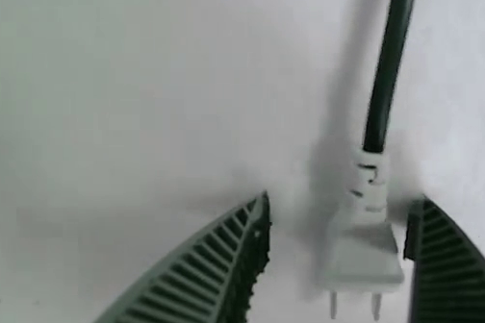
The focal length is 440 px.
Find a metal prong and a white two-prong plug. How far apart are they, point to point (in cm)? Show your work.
Metal prong: pixel (333, 300), depth ≈ 14.2 cm
White two-prong plug: pixel (363, 263), depth ≈ 11.8 cm
Gap in the image plane ≈ 2.0 cm
Depth gap = 14.2 - 11.8 = 2.4 cm
Straight-line distance = √(gap in the image plane² + depth gap²) = √(2.0² + 2.4²) = 3.1 cm
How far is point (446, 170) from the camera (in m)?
0.13
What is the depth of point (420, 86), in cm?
11.9
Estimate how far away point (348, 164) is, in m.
0.13
